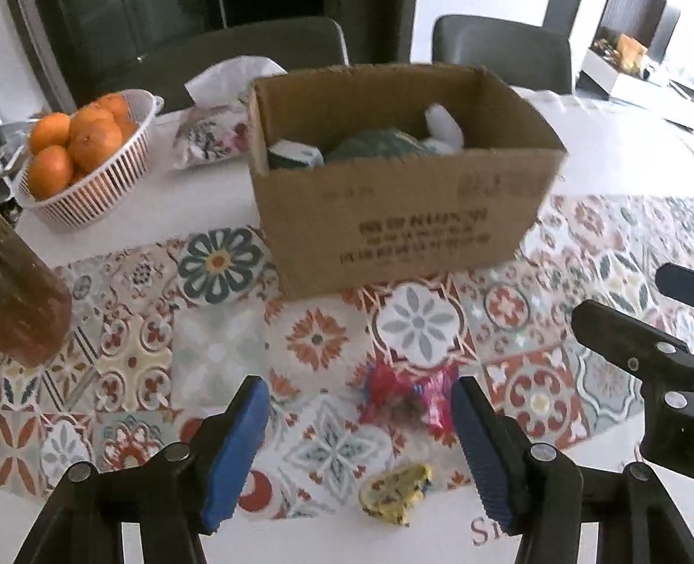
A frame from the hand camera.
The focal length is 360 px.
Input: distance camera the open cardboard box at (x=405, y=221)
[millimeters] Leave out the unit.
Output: 261
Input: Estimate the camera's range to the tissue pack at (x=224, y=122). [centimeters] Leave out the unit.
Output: 40
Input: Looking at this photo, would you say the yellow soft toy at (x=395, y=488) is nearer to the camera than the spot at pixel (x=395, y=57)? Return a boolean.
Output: True
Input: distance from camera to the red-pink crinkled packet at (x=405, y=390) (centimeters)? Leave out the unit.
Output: 26
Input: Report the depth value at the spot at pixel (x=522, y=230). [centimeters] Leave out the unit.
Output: 30
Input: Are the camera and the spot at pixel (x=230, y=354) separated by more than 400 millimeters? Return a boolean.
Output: False
